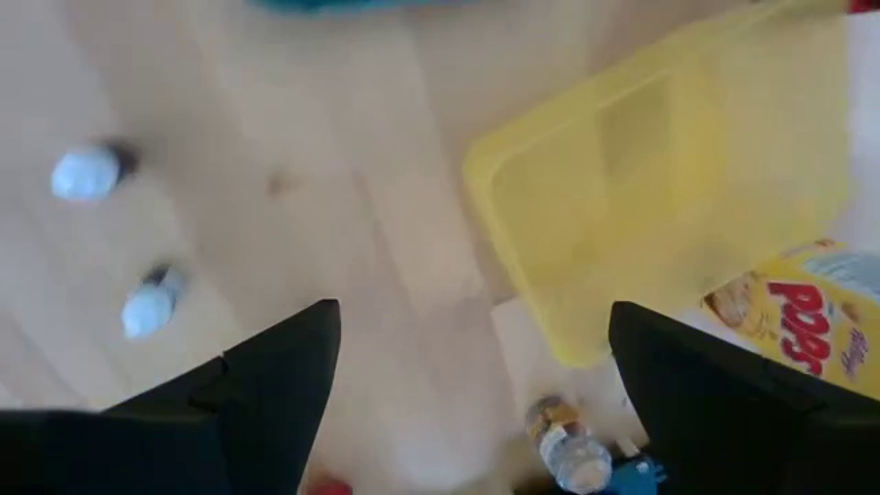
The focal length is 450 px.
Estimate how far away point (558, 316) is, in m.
0.261
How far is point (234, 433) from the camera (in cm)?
6.1
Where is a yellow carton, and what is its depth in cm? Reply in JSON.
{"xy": [802, 304], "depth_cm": 25.1}
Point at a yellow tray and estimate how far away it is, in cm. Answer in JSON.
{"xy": [649, 186], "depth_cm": 28.6}
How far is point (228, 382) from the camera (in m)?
0.065
